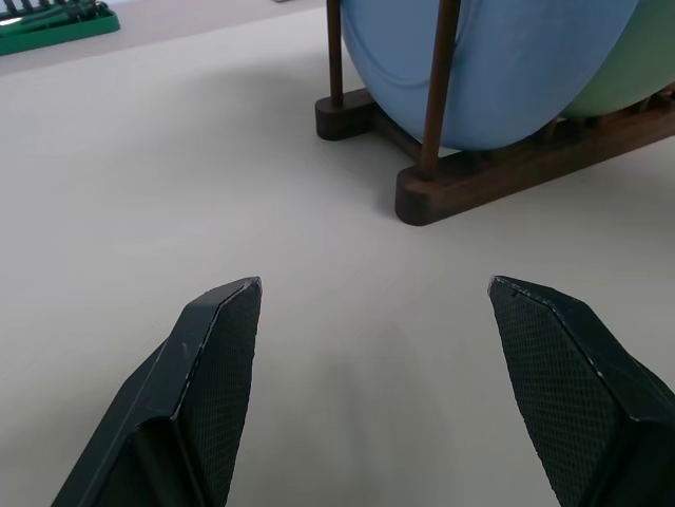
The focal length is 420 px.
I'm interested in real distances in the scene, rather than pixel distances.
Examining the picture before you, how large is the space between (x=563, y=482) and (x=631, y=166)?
0.733ft

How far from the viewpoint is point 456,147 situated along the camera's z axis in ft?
0.647

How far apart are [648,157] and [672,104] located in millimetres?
42

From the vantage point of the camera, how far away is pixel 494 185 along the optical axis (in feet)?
0.664

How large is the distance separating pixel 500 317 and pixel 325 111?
188 millimetres

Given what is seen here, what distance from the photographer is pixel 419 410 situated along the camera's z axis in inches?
4.88

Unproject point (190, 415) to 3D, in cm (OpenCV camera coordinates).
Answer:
(-2.1, 2.3, 6.0)

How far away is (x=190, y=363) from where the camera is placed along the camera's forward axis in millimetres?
64

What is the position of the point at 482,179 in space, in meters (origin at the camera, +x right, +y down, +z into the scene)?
(0.069, -0.037, 0.197)

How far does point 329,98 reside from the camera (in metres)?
0.262

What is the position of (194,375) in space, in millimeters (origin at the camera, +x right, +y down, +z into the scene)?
(-22, 18, 63)

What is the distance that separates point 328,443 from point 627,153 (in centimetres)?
24.0

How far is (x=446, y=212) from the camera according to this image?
0.197 meters

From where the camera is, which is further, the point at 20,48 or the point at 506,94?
the point at 20,48

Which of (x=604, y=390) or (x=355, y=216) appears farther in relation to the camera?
(x=355, y=216)

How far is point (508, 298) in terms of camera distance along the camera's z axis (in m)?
0.093

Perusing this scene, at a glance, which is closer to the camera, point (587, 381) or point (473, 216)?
point (587, 381)

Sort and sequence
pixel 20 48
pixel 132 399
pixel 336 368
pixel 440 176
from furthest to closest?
pixel 20 48 → pixel 440 176 → pixel 336 368 → pixel 132 399

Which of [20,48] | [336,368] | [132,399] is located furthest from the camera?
[20,48]

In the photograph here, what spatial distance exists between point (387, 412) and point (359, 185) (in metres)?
0.127

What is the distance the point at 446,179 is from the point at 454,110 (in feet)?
0.109

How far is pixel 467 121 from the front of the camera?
174mm

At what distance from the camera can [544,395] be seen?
7.7 centimetres
